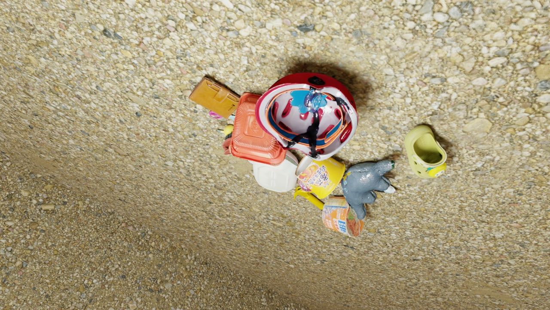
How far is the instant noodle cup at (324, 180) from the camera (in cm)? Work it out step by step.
Edges: (336, 160), (307, 191)
Actual size ≈ 13.5 cm
Size in pixels = √((336 - 307)² + (191 - 160)²) = 42 px
Focal length ≈ 390 px
Distance = focal length × actual size / size in pixels = 390 × 13.5 / 42 = 125.4 cm
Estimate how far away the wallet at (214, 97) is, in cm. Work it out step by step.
Edges: (196, 86), (236, 108)
Actual size ≈ 13.2 cm
Size in pixels = √((236 - 196)² + (108 - 86)²) = 46 px
Distance = focal length × actual size / size in pixels = 390 × 13.2 / 46 = 111.9 cm
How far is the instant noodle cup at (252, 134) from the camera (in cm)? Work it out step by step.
Edges: (258, 94), (258, 162)
Actual size ≈ 18.2 cm
Size in pixels = 162 - 94 = 68 px
Distance = focal length × actual size / size in pixels = 390 × 18.2 / 68 = 104.4 cm
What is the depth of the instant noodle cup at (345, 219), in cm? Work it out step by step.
Edges: (322, 220), (362, 220)
Actual size ≈ 14.8 cm
Size in pixels = 362 - 322 = 40 px
Distance = focal length × actual size / size in pixels = 390 × 14.8 / 40 = 144.3 cm
